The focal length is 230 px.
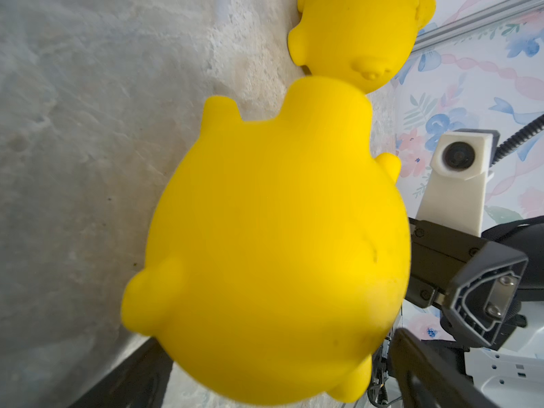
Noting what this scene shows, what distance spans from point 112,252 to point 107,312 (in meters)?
0.022

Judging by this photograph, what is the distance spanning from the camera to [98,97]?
0.311 ft

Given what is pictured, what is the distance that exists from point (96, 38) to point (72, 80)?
2.0 centimetres

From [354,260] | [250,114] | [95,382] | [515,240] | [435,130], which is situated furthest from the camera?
[435,130]

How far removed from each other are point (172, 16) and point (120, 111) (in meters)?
0.058

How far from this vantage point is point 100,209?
0.306 feet

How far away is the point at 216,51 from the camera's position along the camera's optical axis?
5.59 inches

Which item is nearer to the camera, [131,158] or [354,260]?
[354,260]

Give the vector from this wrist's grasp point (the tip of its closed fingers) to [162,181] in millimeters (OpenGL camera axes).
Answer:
(-58, 62, -19)

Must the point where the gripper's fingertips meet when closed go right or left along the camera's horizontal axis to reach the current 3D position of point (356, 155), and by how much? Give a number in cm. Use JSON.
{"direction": "right", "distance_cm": 2.2}

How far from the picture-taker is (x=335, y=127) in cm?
7.1

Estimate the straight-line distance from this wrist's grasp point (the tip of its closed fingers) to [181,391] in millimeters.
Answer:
66

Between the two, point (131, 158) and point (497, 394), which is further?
point (497, 394)

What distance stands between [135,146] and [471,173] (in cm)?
21.9

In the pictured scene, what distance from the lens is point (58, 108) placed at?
0.085 meters

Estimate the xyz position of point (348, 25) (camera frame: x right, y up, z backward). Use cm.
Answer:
(5.8, 12.6, -17.1)

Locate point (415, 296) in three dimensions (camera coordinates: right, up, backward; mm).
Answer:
(121, -73, -184)

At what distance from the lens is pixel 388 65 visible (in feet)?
0.592

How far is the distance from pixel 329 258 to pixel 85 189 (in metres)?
0.093

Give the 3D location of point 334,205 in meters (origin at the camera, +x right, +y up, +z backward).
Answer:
(0.019, 0.000, -0.067)

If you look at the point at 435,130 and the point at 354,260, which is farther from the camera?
the point at 435,130

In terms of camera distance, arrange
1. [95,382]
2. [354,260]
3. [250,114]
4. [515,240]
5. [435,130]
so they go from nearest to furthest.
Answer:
[354,260], [95,382], [250,114], [515,240], [435,130]

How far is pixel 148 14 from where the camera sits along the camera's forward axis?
111 millimetres

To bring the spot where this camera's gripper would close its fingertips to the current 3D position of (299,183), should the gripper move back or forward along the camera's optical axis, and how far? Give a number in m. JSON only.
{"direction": "back", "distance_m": 0.027}

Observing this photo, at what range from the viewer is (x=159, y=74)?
4.48 inches

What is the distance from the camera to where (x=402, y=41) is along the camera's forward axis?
0.175m

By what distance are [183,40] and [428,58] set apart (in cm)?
81.9
